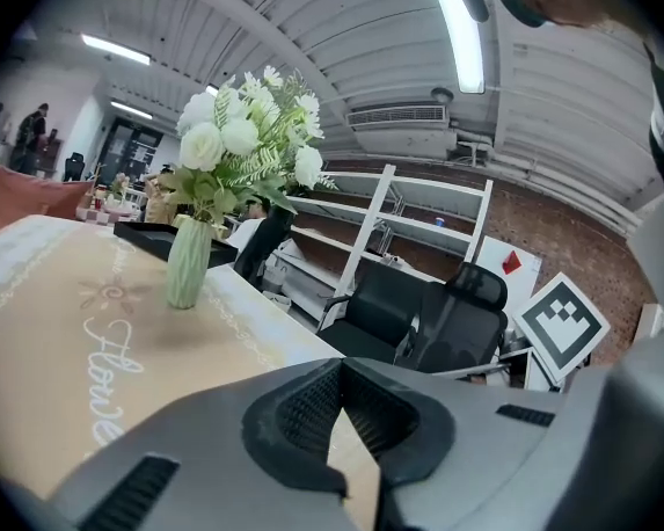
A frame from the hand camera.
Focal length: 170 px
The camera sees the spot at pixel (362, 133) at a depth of 80.8 inches.
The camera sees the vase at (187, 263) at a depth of 7.3 inches.
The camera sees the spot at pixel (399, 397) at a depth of 2.6 inches.
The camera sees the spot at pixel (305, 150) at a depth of 7.6 inches.
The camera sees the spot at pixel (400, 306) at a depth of 45.4 inches.
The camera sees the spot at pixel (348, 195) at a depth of 104.6 inches.
